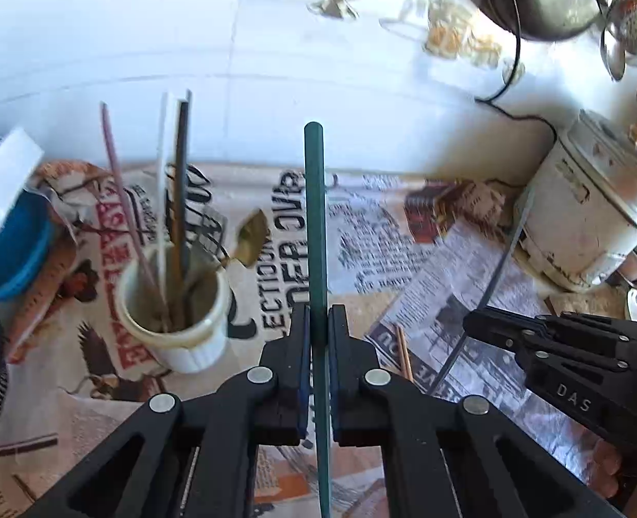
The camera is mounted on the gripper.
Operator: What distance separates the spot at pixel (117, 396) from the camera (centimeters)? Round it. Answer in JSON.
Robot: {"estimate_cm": 24}
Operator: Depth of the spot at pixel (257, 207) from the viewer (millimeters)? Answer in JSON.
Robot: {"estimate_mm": 417}
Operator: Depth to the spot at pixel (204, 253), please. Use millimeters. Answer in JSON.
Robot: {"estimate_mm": 246}
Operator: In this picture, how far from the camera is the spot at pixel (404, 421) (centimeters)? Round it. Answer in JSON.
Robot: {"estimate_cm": 7}
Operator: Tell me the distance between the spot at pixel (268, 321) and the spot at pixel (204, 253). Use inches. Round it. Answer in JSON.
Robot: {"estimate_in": 4}
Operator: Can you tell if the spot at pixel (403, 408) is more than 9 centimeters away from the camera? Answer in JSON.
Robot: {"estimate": false}
